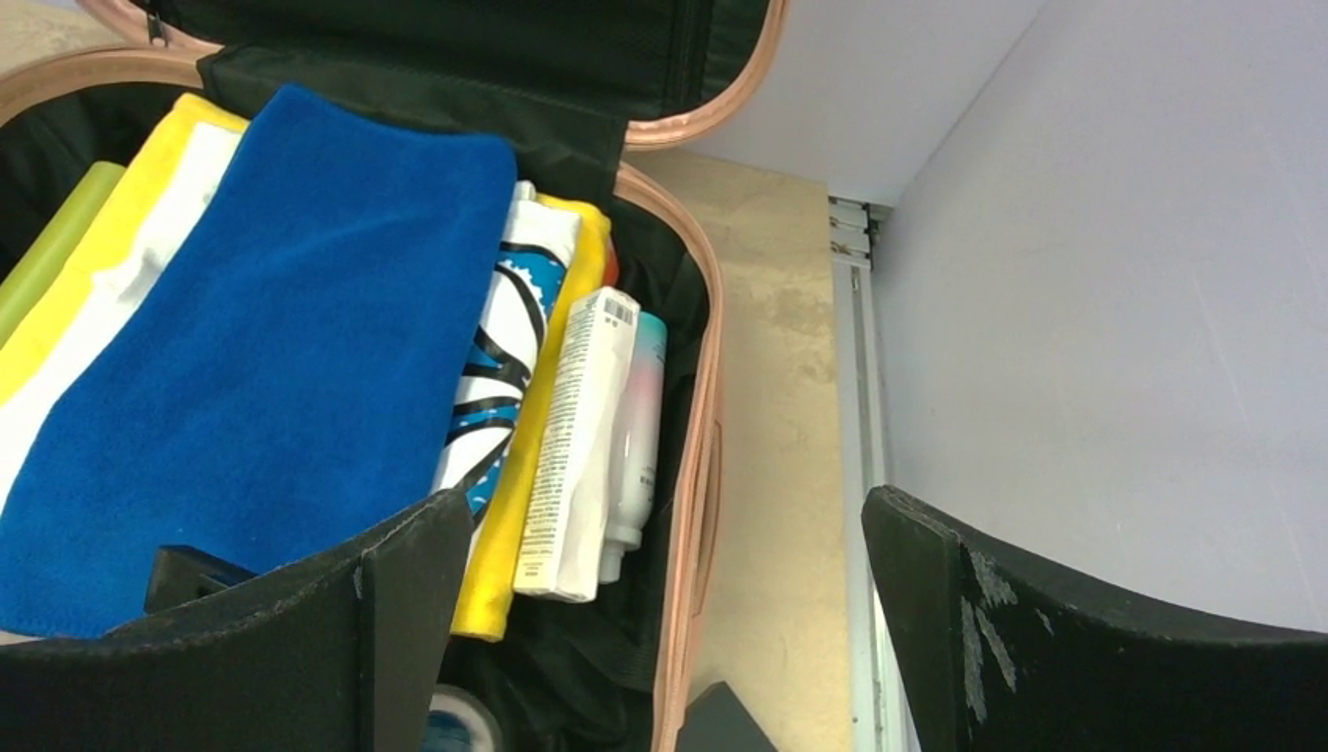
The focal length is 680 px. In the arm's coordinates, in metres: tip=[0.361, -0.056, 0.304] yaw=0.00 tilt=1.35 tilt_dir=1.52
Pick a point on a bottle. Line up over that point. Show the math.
Bottle: at (641, 422)
Going straight down, the gripper lands at: (566, 729)
Offset right in the image ≈ 0.025 m
Offset up in the image ≈ 0.145 m
Image right, in the arm's axes = (cos(yaw), sin(yaw)) = (cos(0.00), sin(0.00)) = (1.000, 0.000)
Image up, in the arm's axes = (-sin(yaw), cos(yaw)) = (0.000, 1.000)
Move = offset right · image right + offset up · image up = 0.025 · (1.000, 0.000) + 0.145 · (0.000, 1.000) = (0.025, 0.145) m
Target = tip + move = (0.361, -0.056) + (0.025, 0.145) = (0.386, 0.089) m
Distance to move = √(0.025² + 0.145²) = 0.147 m
Lined up already (within 0.02 m)? 0.147 ≥ 0.02, so no
